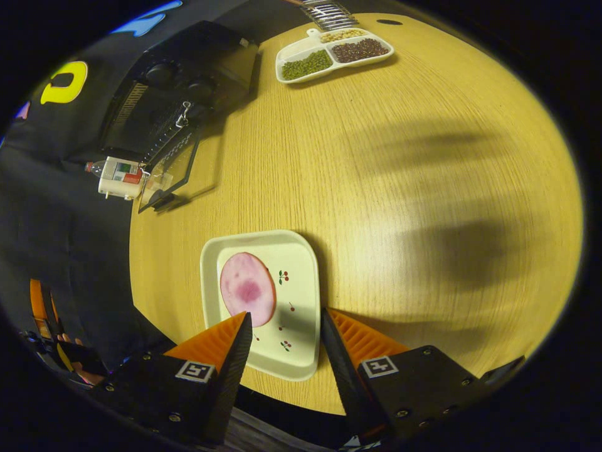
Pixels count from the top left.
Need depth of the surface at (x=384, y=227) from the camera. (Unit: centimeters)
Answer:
12.9
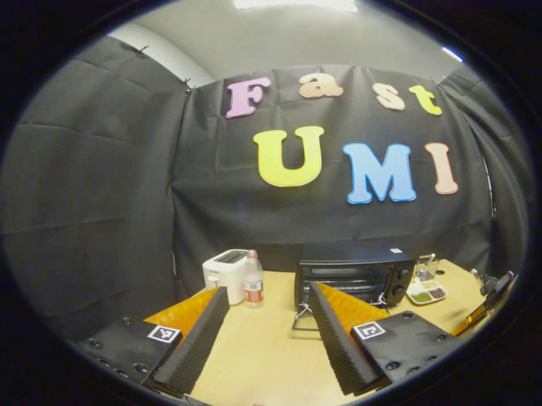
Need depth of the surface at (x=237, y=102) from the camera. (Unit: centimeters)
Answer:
95.0
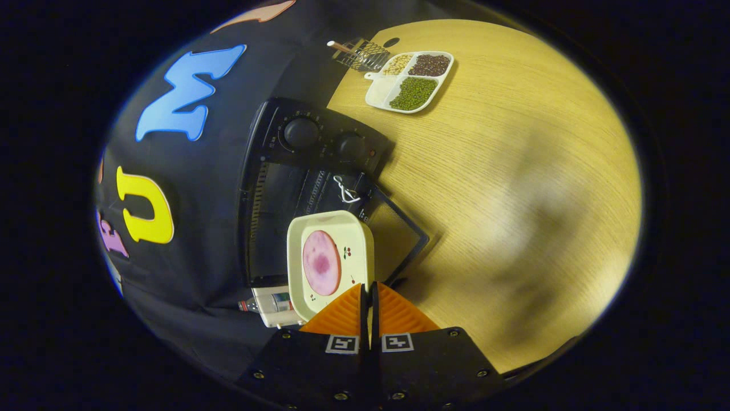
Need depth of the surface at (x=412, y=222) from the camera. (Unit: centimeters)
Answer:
18.2
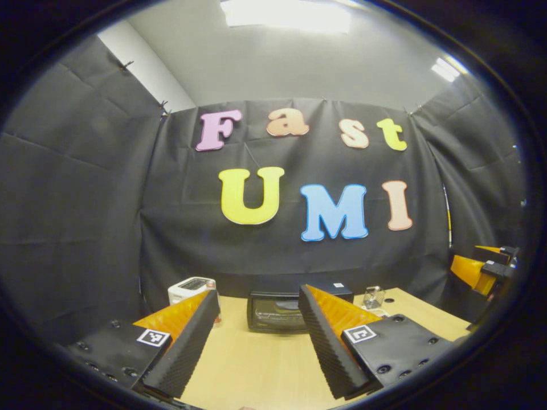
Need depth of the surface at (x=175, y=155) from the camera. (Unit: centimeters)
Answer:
99.6
